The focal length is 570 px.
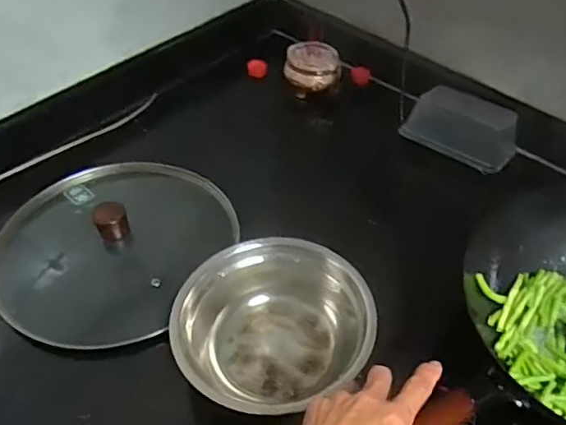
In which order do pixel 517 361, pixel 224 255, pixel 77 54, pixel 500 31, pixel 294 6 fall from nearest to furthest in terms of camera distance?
pixel 517 361, pixel 224 255, pixel 500 31, pixel 77 54, pixel 294 6

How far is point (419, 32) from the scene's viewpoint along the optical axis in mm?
873

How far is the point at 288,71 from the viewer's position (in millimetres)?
951

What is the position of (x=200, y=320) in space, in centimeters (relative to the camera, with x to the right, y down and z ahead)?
(-9.2, 12.1, 64.2)

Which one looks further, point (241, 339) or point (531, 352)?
point (241, 339)

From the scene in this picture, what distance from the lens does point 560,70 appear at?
0.747m

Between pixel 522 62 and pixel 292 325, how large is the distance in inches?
19.06

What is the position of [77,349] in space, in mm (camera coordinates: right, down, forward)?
(-222, 150, 630)

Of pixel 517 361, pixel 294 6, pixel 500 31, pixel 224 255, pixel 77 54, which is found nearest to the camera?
pixel 517 361

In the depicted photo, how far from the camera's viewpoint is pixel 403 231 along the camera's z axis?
771mm

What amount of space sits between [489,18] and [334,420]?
0.634 m

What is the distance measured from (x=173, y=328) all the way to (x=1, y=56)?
462mm

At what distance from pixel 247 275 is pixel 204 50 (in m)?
0.496

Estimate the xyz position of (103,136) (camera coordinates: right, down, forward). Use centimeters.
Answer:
(-28.3, -11.9, 93.2)

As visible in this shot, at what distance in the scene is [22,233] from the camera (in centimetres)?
79.1

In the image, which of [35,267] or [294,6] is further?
[294,6]

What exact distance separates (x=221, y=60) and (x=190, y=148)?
165mm

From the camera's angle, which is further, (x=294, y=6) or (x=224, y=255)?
(x=294, y=6)

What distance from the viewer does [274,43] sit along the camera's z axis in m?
1.042

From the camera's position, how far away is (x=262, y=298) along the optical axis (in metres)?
0.652

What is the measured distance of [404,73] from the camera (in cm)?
90.7

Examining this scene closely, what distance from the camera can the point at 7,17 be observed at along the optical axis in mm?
772

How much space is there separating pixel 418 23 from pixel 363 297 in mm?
485
